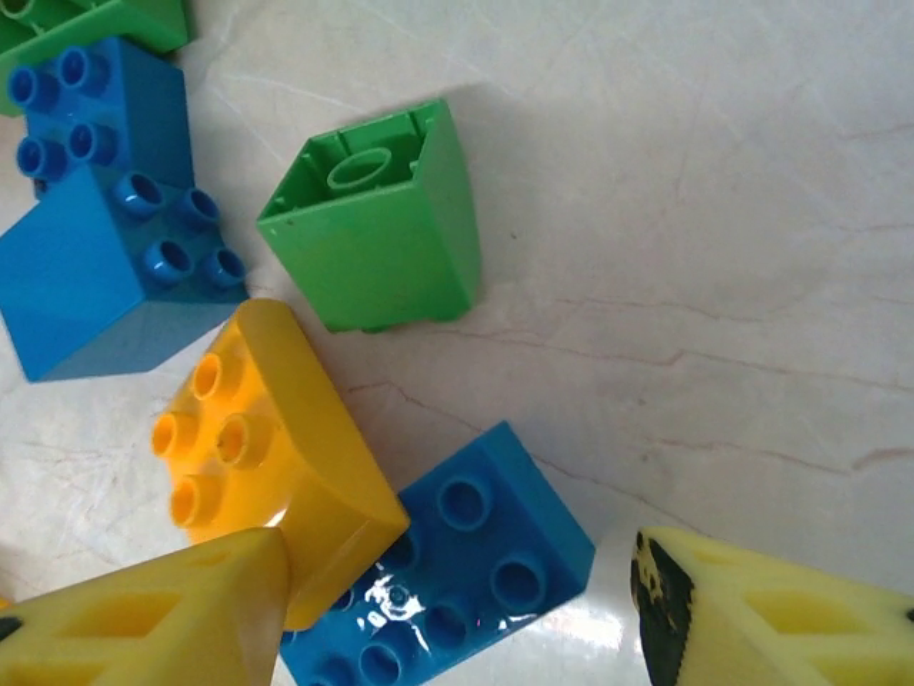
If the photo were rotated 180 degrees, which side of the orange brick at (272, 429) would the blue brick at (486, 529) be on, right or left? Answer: left
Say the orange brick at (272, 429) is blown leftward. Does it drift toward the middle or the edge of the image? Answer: the edge
